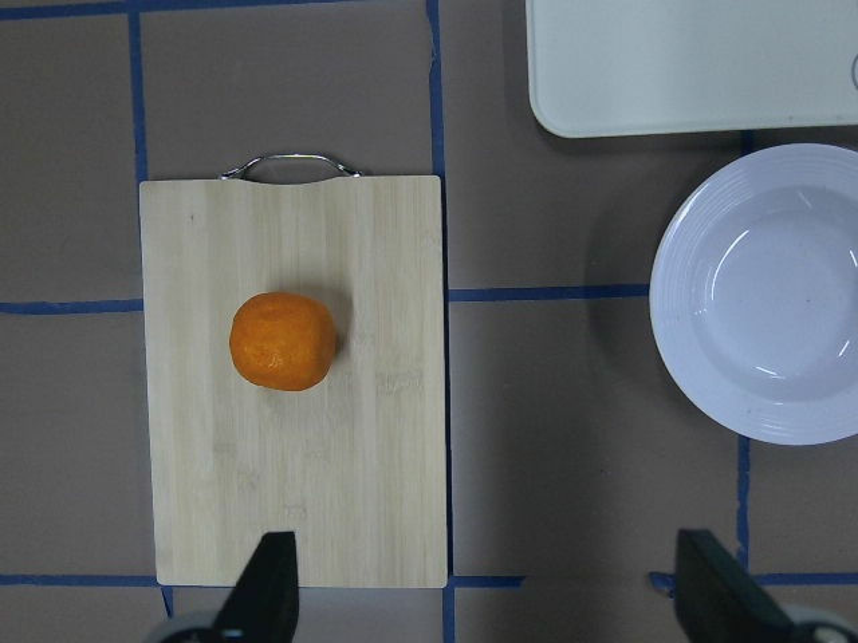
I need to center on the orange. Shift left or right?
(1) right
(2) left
2

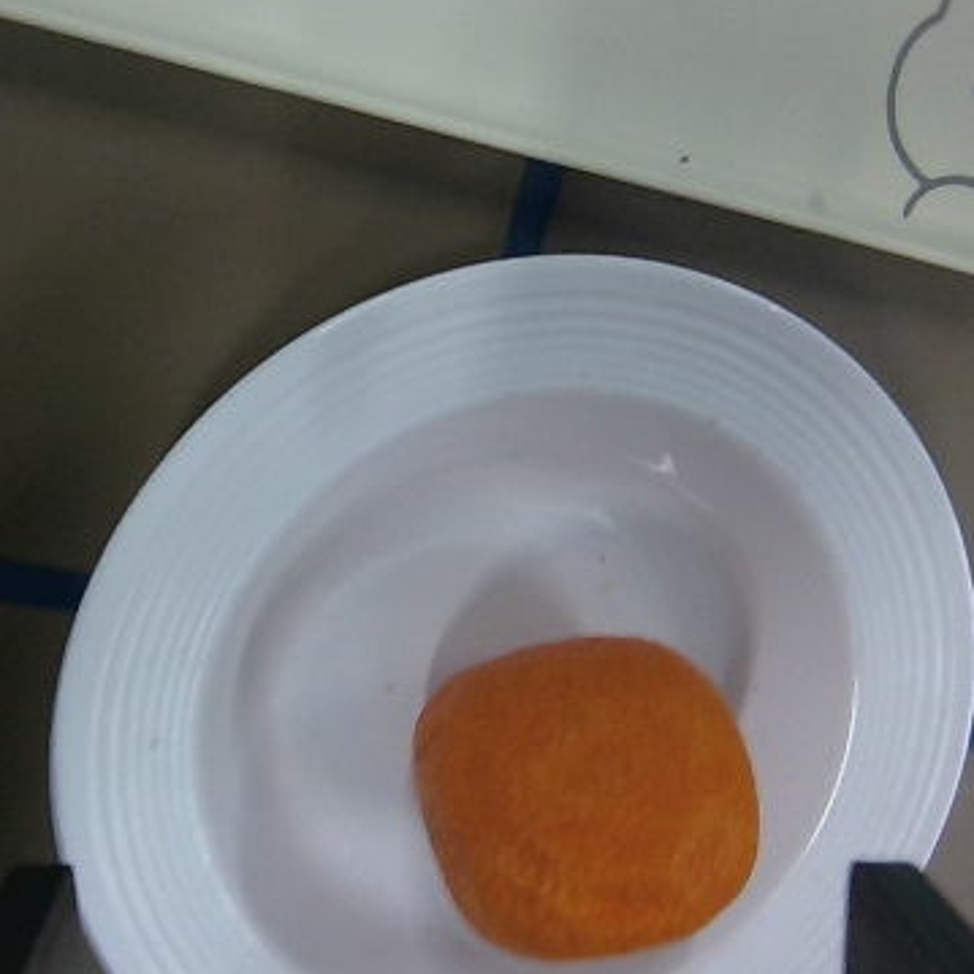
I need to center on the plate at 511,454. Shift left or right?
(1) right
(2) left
1

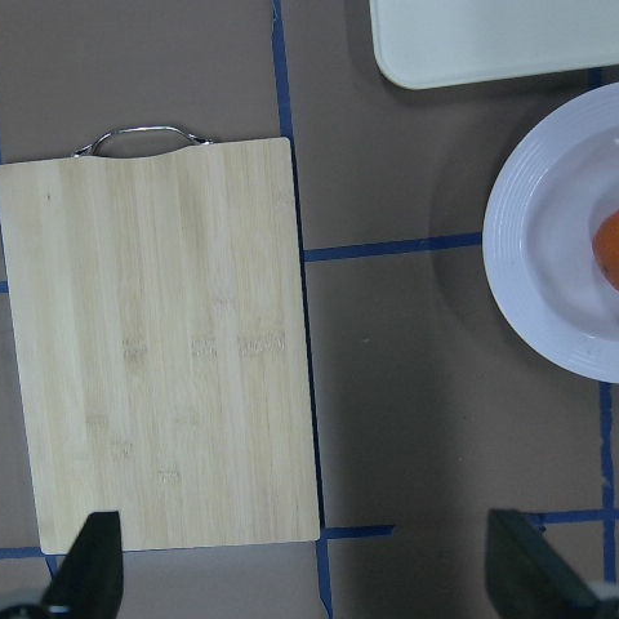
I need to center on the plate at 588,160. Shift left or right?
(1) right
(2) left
1

